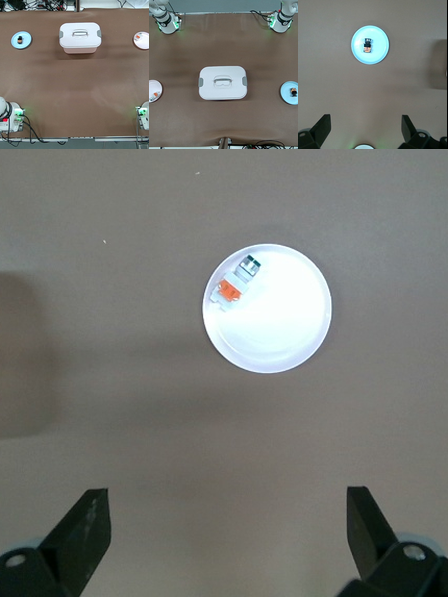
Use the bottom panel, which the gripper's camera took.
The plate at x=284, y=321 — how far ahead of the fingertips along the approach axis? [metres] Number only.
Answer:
0.438
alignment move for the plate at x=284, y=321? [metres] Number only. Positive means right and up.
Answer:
(0.058, 0.049)
